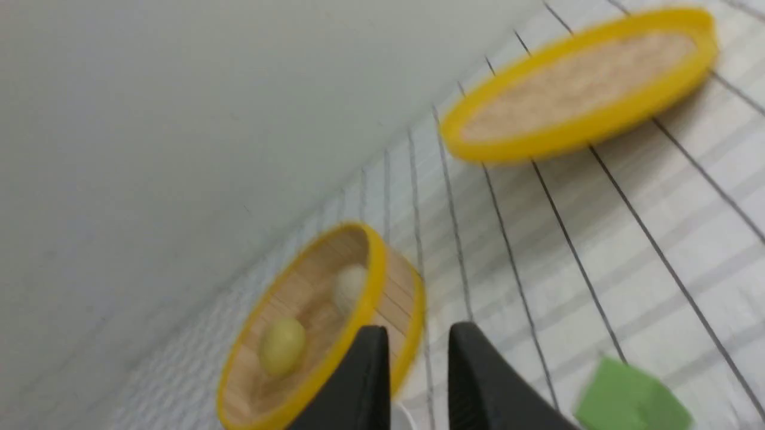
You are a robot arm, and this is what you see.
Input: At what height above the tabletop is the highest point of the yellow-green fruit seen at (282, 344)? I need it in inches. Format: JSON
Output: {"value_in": 2}
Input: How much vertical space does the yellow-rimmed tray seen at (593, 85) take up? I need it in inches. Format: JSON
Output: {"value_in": 3}
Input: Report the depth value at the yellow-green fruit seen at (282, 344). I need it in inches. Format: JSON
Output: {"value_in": 21}
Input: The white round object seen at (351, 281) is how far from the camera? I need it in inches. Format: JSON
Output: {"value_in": 18}
